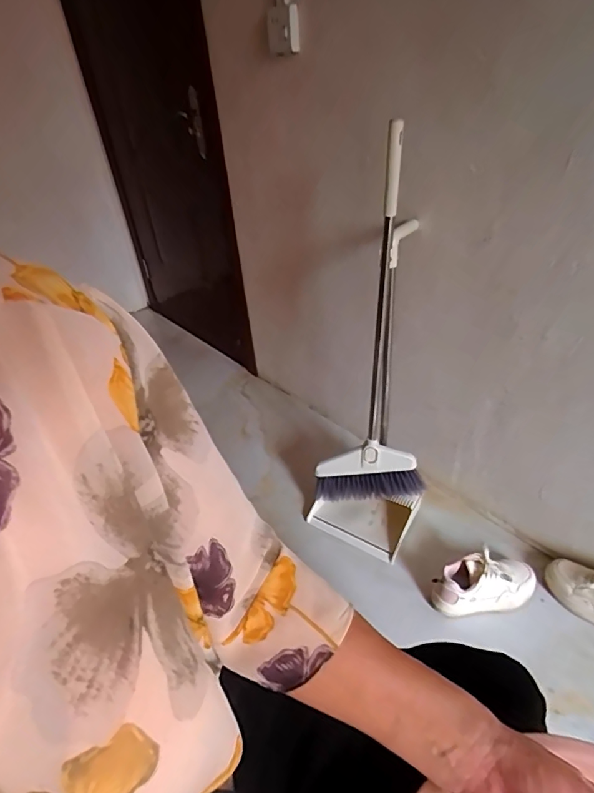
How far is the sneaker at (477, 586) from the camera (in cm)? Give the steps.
Edges: (431, 589), (536, 576)
Actual size parallel to the image plane ~ 24.6 cm
Size in pixels = sqrt((536 - 431)**2 + (589 - 576)**2) = 106 px
Focal length ~ 460 px
Distance from the camera = focal length * actual size / size in pixels = 460 * 24.6 / 106 = 106.8 cm
